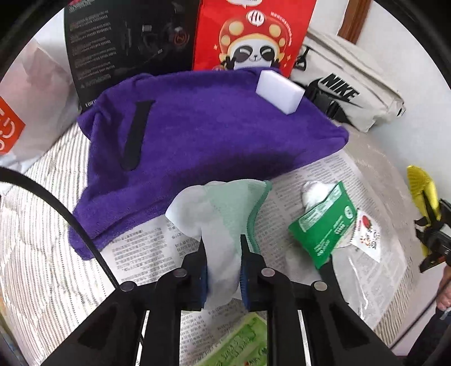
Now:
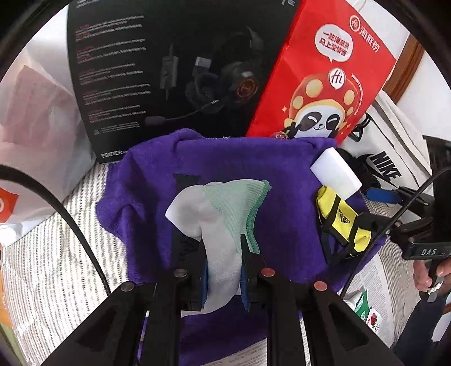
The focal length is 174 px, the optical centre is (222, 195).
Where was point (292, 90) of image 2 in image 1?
[218, 33]
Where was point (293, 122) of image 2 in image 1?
[227, 56]
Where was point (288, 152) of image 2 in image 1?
[229, 79]
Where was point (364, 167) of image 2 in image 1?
[316, 91]
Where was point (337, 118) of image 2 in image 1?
[270, 49]
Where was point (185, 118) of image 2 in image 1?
[141, 66]
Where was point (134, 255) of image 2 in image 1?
[98, 135]
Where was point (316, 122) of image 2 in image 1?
[249, 54]
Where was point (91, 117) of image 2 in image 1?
[79, 76]
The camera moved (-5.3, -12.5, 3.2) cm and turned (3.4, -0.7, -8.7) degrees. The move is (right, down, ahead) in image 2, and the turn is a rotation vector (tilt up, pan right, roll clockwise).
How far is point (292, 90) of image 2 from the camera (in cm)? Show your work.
Same point in image 1: (218, 33)
Lens distortion: too large to triangulate
Depth ≈ 17.6 cm
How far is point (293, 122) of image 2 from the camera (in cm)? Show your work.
Same point in image 1: (227, 56)
Lens distortion: too large to triangulate
Depth ≈ 21.9 cm
